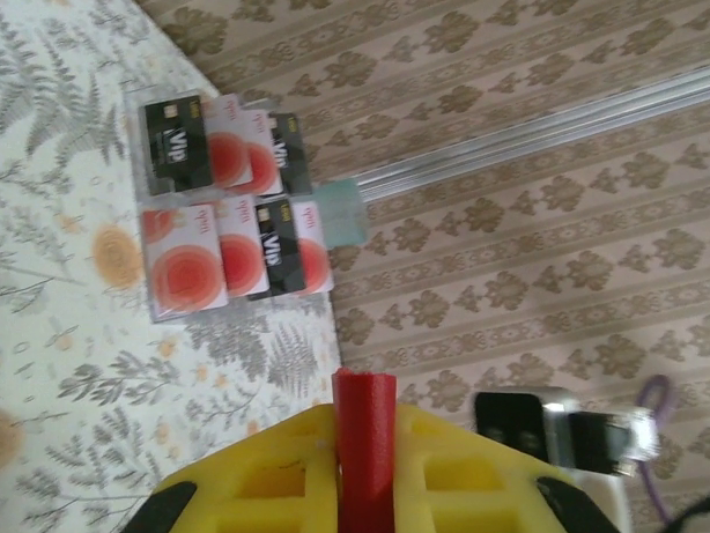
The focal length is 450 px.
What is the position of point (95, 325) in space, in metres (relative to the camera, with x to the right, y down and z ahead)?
(-0.167, 0.038, 0.290)

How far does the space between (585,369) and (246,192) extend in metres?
0.58

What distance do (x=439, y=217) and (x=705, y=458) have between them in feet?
1.74

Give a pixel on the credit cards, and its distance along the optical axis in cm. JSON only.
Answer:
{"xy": [234, 211], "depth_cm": 38.7}

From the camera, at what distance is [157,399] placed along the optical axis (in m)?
0.33

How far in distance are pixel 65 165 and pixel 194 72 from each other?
0.868 ft

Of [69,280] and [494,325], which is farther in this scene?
[494,325]

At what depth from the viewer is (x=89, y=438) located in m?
0.27

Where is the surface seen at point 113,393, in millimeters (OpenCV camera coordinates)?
(-156, 82, 290)

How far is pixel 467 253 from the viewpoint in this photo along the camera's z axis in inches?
31.19

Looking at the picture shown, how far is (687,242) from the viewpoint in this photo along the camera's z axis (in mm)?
694

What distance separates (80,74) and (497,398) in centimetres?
36.3

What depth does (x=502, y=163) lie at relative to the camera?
0.81m

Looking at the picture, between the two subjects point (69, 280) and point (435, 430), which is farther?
point (69, 280)

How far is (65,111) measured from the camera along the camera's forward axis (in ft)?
1.02

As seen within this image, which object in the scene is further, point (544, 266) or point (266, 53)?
point (544, 266)

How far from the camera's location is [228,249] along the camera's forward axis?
0.38 meters

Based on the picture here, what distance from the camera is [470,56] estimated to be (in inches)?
23.97
